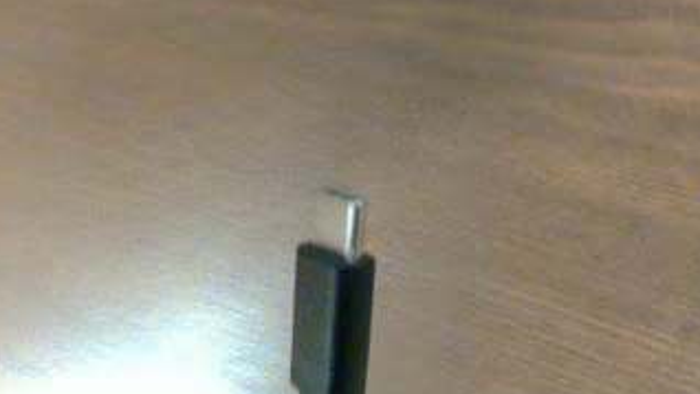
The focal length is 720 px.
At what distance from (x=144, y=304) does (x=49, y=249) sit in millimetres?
61

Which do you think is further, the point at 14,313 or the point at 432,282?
the point at 14,313

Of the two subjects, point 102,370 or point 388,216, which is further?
point 102,370

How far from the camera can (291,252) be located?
8.89 inches

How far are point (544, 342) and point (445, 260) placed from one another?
0.110 feet

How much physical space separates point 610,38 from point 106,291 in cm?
20.2

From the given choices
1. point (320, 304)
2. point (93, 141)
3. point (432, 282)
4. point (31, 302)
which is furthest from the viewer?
point (31, 302)

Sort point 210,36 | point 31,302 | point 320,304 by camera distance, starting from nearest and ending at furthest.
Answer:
1. point 320,304
2. point 210,36
3. point 31,302

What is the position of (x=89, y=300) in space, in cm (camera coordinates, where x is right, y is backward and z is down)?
(-10.4, -28.1, 4.1)

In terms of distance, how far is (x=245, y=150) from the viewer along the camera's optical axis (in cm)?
23.5

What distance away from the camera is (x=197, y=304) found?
0.817 feet

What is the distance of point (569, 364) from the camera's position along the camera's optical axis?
0.179 metres

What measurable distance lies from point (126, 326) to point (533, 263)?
0.527 feet

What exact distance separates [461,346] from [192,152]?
11.5 cm

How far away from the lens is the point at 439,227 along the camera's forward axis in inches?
7.78

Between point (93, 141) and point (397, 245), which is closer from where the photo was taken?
point (397, 245)

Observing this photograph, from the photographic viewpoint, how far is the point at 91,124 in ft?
0.910

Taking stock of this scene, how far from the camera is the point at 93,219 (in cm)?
27.8

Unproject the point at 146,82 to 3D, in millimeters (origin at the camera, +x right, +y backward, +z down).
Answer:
(-75, -260, -42)

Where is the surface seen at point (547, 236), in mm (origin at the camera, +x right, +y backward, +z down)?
(49, -182, 10)

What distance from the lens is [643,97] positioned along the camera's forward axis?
16.9 centimetres

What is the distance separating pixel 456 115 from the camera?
19.4 centimetres

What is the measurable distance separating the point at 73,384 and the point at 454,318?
0.175 metres
